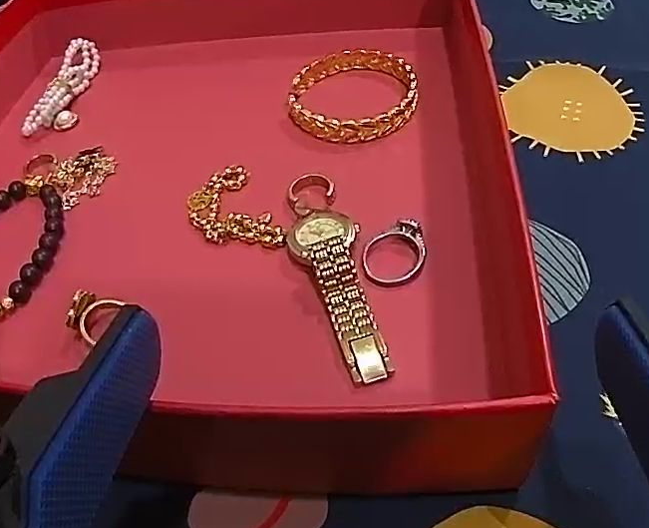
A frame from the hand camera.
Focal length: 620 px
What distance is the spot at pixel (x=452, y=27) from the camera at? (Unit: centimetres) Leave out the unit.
27.4
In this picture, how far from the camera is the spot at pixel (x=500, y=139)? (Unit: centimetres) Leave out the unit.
16.7
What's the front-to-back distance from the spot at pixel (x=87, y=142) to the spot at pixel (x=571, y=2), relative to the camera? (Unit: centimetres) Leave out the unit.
5.0
